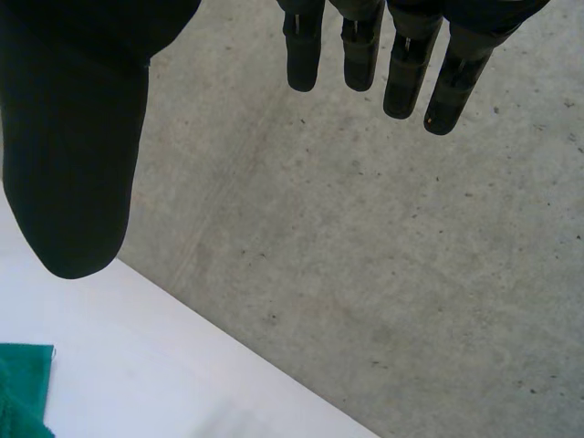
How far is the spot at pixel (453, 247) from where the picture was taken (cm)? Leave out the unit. 62.0
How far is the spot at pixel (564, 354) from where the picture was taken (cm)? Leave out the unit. 57.9
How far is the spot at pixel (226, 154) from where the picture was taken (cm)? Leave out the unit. 71.4
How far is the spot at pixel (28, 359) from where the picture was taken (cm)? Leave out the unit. 36.7
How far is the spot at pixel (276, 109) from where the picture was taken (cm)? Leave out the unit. 69.6
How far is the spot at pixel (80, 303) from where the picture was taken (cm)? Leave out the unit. 53.4
